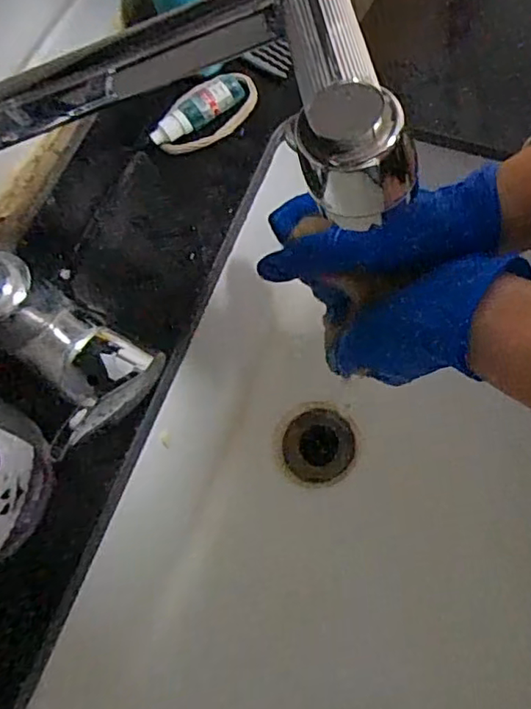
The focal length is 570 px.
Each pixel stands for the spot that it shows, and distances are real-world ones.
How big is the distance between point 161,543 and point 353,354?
0.21 meters

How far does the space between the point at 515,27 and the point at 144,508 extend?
0.50 metres

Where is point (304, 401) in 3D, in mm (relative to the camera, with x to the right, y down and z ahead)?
(41, 34, 503)

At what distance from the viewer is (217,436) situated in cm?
48.8

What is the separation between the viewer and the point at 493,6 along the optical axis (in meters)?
0.44

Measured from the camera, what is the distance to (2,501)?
1.047 ft

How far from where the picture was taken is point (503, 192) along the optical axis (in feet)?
0.94

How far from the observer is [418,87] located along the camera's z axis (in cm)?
48.0

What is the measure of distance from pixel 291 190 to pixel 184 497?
24.7cm

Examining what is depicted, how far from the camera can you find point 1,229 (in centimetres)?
35.5

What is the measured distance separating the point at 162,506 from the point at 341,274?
23.5 cm

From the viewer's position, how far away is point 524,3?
16.96 inches

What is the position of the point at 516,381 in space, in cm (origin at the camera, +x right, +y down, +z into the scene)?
(12.3, 1.1, 25.7)

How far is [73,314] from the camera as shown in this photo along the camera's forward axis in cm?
32.6

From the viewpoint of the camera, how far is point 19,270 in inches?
11.83

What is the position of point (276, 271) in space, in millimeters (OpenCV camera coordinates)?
(11, -53, 340)
